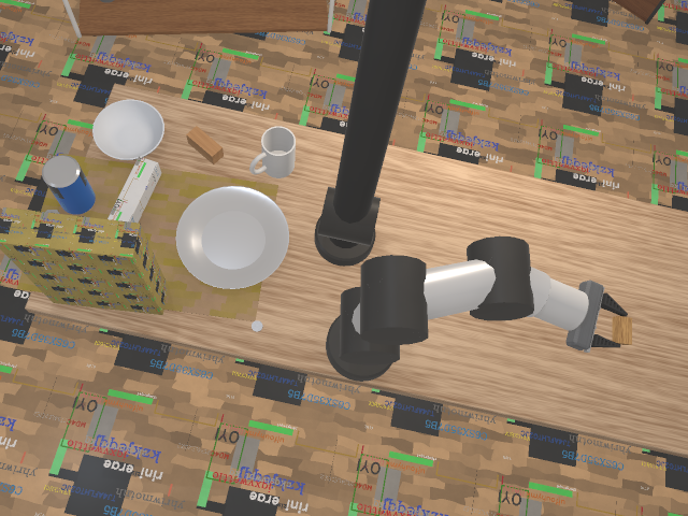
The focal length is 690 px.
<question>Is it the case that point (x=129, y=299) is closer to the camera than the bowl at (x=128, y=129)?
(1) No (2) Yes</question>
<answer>2</answer>
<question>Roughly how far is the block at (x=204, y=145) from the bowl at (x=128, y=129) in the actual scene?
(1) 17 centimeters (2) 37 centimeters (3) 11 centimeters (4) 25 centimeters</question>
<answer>1</answer>
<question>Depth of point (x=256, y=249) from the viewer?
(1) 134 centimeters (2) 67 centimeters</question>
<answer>1</answer>
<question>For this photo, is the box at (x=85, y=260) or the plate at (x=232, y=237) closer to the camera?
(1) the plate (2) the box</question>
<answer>2</answer>
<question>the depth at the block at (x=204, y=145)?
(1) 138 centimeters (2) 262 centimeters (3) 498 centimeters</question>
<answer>1</answer>
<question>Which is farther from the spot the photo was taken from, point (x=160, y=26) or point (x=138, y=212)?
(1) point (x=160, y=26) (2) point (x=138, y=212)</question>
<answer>1</answer>
